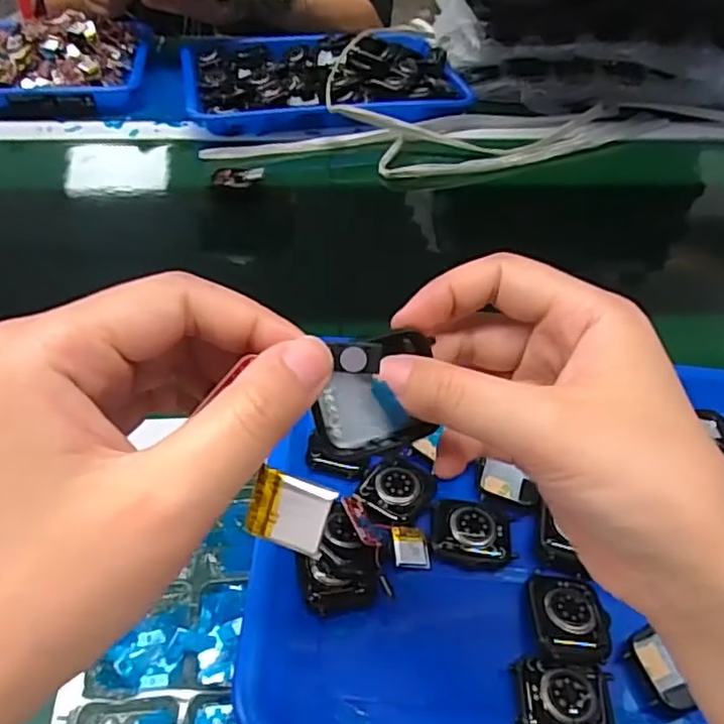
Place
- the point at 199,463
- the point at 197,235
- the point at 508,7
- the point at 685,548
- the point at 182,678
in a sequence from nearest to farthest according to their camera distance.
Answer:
1. the point at 199,463
2. the point at 685,548
3. the point at 182,678
4. the point at 508,7
5. the point at 197,235

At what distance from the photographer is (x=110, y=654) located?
0.31m

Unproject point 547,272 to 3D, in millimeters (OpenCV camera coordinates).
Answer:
(60, -29, 207)

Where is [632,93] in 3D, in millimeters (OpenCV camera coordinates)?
(317, -314, 743)

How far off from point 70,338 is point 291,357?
50 millimetres

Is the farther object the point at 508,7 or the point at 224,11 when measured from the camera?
the point at 224,11

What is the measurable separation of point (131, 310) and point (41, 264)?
71.38 inches

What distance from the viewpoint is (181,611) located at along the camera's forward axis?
324mm

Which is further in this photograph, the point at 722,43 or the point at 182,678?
the point at 722,43

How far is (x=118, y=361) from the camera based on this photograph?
147 mm

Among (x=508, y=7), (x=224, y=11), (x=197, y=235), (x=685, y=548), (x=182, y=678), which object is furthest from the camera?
(x=197, y=235)

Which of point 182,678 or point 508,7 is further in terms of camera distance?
point 508,7

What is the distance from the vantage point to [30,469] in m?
0.13

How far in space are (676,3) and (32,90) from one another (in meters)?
0.71

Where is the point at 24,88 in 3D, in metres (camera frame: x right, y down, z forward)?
(-0.381, -0.309, 0.717)

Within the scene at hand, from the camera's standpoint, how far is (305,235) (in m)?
1.16

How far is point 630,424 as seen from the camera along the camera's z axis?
0.17 meters

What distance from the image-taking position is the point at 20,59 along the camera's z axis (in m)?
0.75

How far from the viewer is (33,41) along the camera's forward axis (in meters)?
0.76

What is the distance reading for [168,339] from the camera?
154 millimetres

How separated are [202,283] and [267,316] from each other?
0.02 meters

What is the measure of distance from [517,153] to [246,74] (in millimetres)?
361
